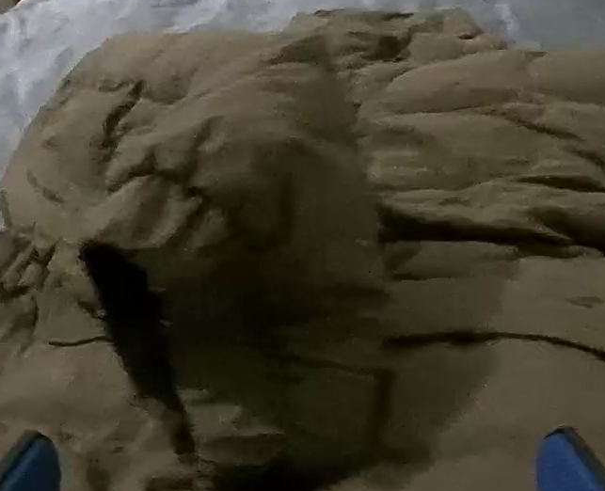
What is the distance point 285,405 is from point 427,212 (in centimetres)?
17.4

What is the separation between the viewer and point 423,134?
353 millimetres

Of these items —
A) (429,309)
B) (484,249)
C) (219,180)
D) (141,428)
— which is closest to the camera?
(219,180)

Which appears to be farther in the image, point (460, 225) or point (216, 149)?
point (460, 225)

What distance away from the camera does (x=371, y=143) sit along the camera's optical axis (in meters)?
0.357

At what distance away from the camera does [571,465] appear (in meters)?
0.091

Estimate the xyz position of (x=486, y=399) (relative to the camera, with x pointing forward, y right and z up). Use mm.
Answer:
(187, 63, -52)

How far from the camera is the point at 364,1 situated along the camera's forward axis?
2.485 feet

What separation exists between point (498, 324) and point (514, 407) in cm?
4.7

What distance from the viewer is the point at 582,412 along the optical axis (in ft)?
0.582

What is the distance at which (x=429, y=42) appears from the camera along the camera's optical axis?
47.3 cm

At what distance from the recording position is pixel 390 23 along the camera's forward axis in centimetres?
54.3

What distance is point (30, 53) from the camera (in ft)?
2.265

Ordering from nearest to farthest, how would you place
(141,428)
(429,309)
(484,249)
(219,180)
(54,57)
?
(219,180) → (141,428) → (429,309) → (484,249) → (54,57)

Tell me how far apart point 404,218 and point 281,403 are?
16.9 cm

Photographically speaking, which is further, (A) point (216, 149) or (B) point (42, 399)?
(B) point (42, 399)

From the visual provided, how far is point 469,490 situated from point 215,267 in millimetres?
99

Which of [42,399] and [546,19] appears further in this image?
[546,19]

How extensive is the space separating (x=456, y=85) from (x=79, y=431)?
1.037 feet

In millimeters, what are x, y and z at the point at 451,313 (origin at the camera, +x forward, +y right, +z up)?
(232, 61, -28)

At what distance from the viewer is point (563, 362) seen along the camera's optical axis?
19.8 cm

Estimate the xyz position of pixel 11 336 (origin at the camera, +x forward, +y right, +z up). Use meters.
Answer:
(0.273, -0.150, -0.046)

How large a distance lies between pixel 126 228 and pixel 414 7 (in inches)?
27.31
